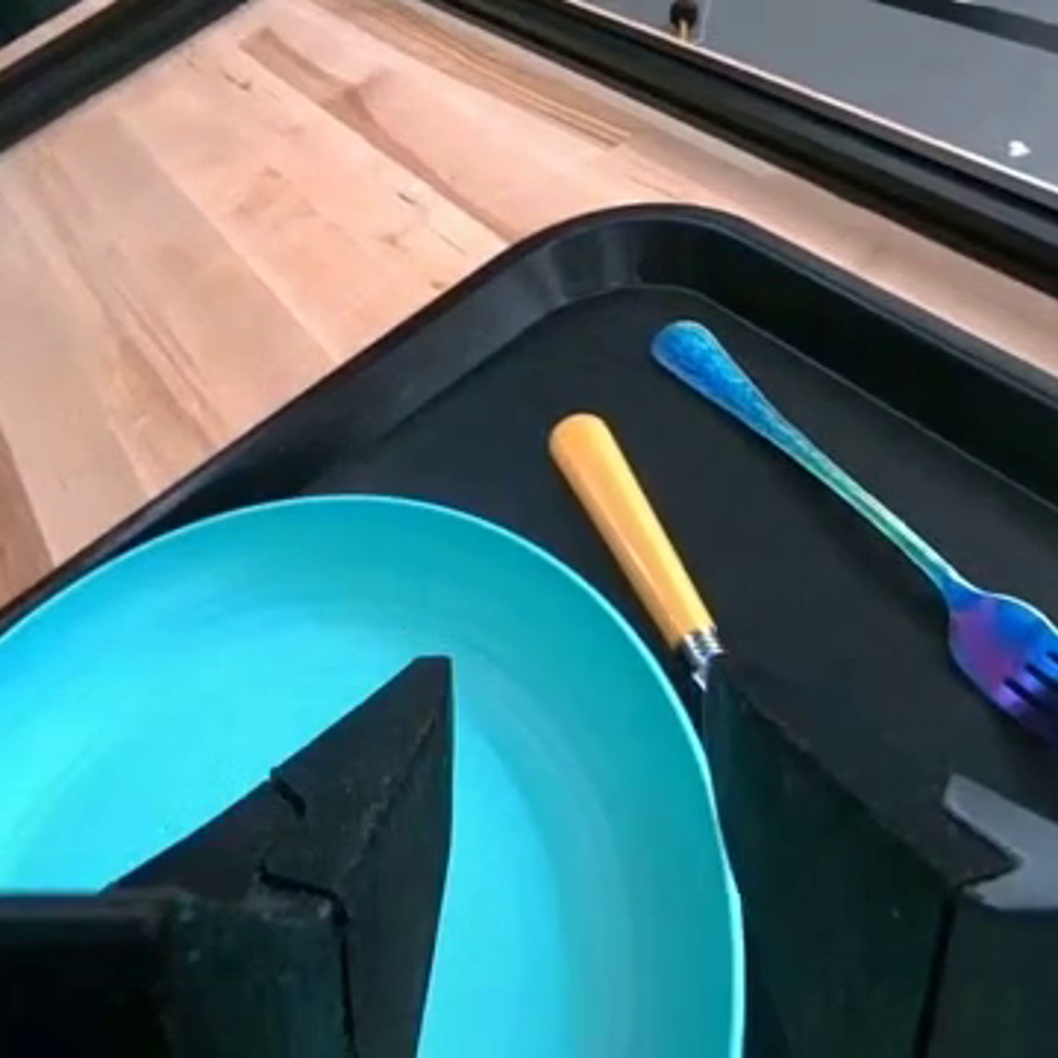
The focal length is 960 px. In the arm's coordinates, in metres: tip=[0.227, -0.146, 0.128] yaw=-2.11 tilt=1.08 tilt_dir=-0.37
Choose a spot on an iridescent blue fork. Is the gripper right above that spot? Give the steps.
Iridescent blue fork: at (1000, 639)
Where the gripper would land: (711, 959)
Error right in the image ≈ 0.078 m
Error up in the image ≈ 0.076 m
Image right, in the arm's axes = (cos(yaw), sin(yaw)) = (cos(-2.11), sin(-2.11)) = (-0.513, -0.858)
Image up, in the arm's axes = (-sin(yaw), cos(yaw)) = (0.858, -0.513)
Move = error right × image right + error up × image up = 0.078 × (-0.513, -0.858) + 0.076 × (0.858, -0.513) = (0.025, -0.106) m
Goal = tip + move = (0.227, -0.146) + (0.025, -0.106) = (0.252, -0.252) m
Distance to move = √(0.025² + (-0.106)²) = 0.109 m
Lined up (within 0.02 m)? 0.109 ≥ 0.02, so no
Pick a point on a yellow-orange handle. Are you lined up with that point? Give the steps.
Yellow-orange handle: at (630, 536)
Where the gripper would land: (711, 959)
Error right in the image ≈ -0.010 m
Error up in the image ≈ 0.126 m
Image right, in the arm's axes = (cos(yaw), sin(yaw)) = (cos(-2.11), sin(-2.11)) = (-0.513, -0.858)
Image up, in the arm's axes = (-sin(yaw), cos(yaw)) = (0.858, -0.513)
Move = error right × image right + error up × image up = -0.010 × (-0.513, -0.858) + 0.126 × (0.858, -0.513) = (0.113, -0.056) m
Goal = tip + move = (0.227, -0.146) + (0.113, -0.056) = (0.340, -0.202) m
Distance to move = √(0.113² + (-0.056)²) = 0.126 m
Lined up (within 0.02 m)? 0.126 ≥ 0.02, so no
